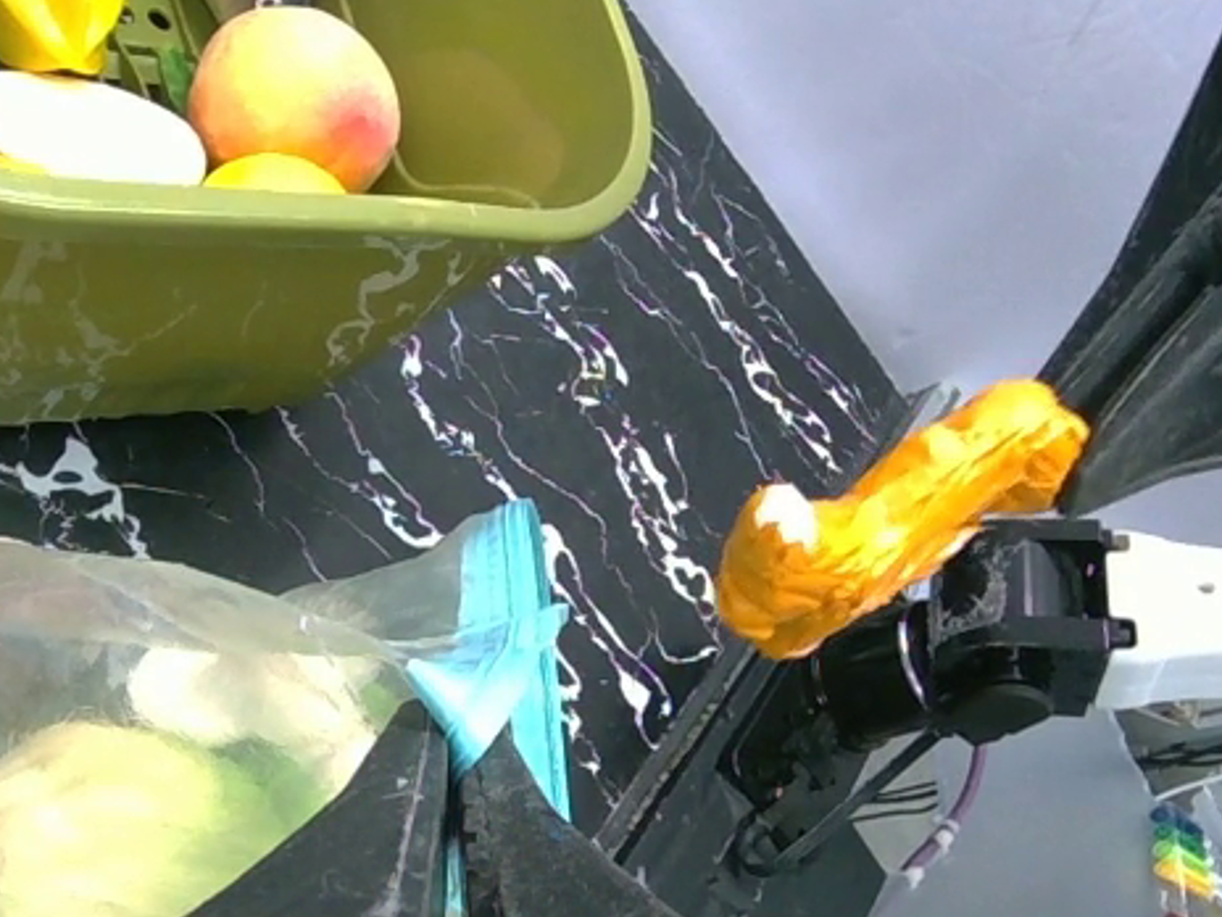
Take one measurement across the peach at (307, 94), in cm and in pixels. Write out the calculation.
Physical span: about 7.0 cm
Opposite edges: (197, 72), (398, 112)
Span in the image = sqrt((398 - 197)^2 + (112 - 72)^2) = 205 px
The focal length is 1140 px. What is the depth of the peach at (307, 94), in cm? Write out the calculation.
Distance = focal length * physical span / span in the image = 1140 * 7.0 / 205 = 38.9 cm
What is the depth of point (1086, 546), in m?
0.475
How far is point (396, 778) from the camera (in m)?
0.114
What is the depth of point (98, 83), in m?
0.406
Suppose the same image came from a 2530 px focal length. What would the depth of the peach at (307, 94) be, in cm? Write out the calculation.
Distance = focal length * physical span / span in the image = 2530 * 7.0 / 205 = 86.4 cm
